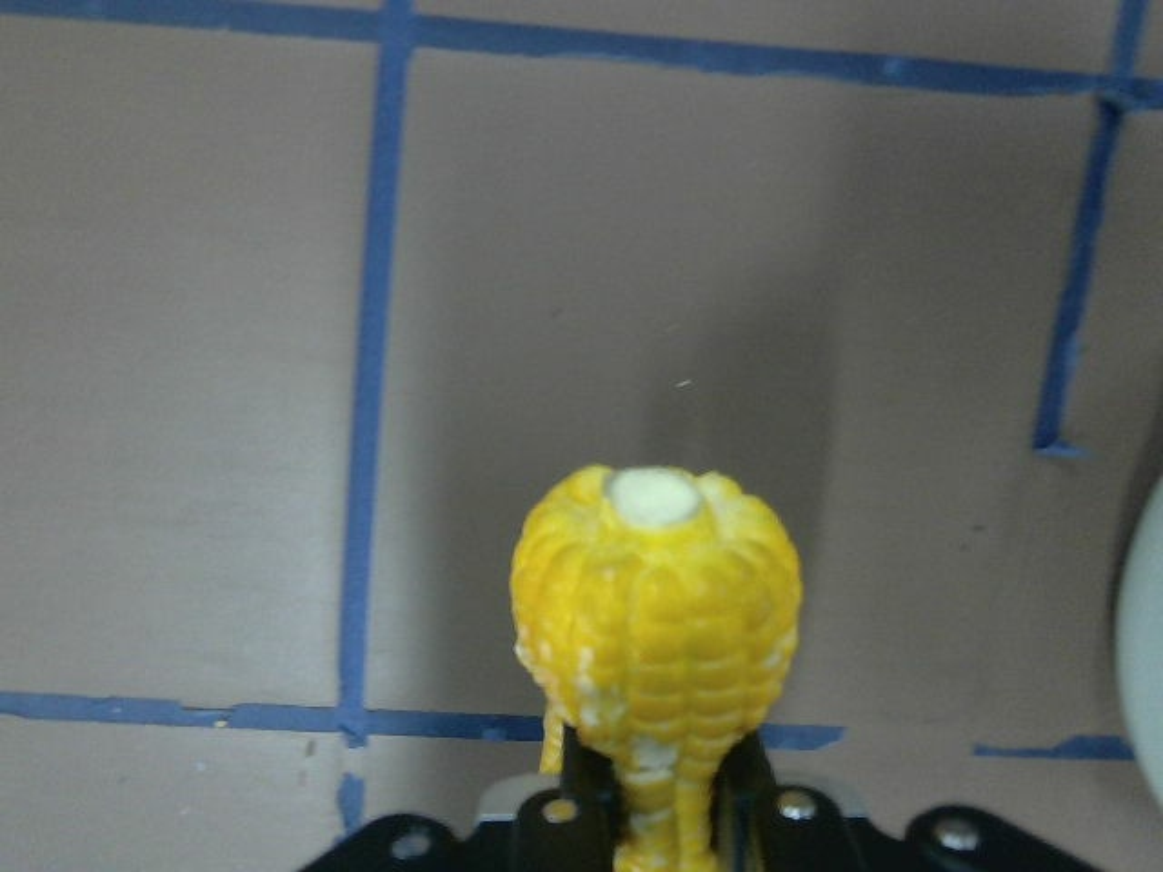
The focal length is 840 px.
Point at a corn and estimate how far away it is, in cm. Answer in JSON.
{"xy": [656, 576], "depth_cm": 12.4}
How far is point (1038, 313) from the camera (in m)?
0.298
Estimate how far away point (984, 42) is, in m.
0.282
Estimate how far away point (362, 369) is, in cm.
29.3
